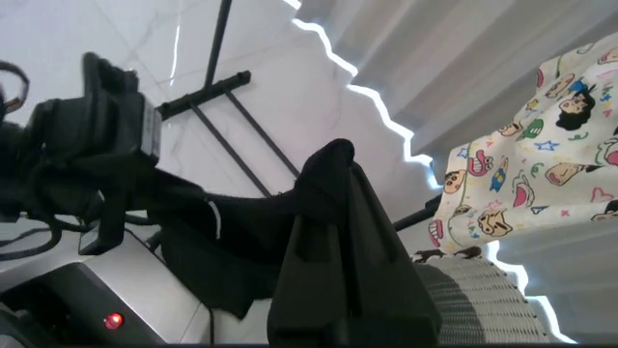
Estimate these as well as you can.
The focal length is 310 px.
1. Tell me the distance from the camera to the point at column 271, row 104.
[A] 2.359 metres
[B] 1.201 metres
[B] 1.201 metres
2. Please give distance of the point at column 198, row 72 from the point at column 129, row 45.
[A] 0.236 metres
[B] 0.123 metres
[A] 0.236 metres
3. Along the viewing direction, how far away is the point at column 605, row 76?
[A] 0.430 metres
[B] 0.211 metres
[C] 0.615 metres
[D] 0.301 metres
[A] 0.430 metres
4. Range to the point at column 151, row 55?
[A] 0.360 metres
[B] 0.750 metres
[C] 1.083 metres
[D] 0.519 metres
[C] 1.083 metres
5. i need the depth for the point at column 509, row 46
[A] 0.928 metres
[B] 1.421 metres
[A] 0.928 metres
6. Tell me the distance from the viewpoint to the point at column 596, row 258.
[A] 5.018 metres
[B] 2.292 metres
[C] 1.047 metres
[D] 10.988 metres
[C] 1.047 metres
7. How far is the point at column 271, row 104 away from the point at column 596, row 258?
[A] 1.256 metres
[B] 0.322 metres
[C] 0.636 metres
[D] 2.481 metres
[A] 1.256 metres
